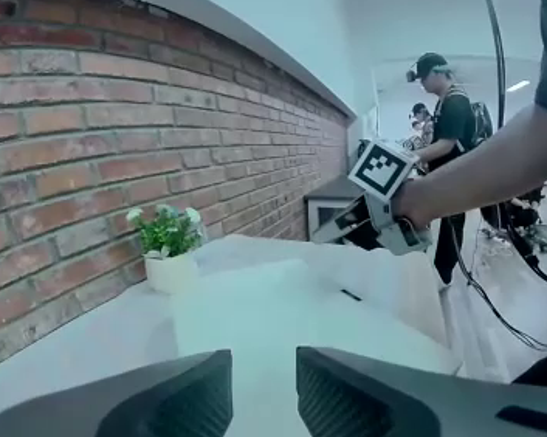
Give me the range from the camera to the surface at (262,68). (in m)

0.973 m

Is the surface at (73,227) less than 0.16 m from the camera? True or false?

false

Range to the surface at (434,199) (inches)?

11.1 in

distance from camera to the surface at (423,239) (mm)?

309 mm

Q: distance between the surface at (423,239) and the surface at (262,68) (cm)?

100.2 cm

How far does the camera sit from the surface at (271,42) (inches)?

30.0 in

